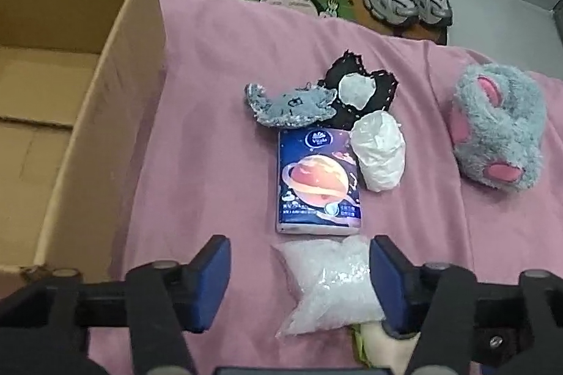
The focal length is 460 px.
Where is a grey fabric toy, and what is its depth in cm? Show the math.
Location: (289, 109)
Opposite edges: (248, 105), (333, 107)
Apparent span = √((333 − 248)² + (107 − 105)²) = 85 px
Physical span ≈ 5.8 cm
Distance from the camera = focal length × physical span / apparent span = 460 × 5.8 / 85 = 31.4 cm
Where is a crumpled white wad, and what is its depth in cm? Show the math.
Location: (379, 151)
Opposite edges: (368, 113), (392, 189)
Apparent span = √((392 − 368)² + (189 − 113)²) = 80 px
Physical span ≈ 5.3 cm
Distance from the camera = focal length × physical span / apparent span = 460 × 5.3 / 80 = 30.5 cm
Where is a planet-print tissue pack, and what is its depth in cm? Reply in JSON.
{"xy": [318, 185], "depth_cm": 28.1}
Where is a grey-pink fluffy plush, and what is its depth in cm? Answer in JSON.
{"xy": [500, 127], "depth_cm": 29.4}
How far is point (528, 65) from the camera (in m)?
1.171
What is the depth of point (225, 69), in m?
0.334
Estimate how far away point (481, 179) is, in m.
0.317
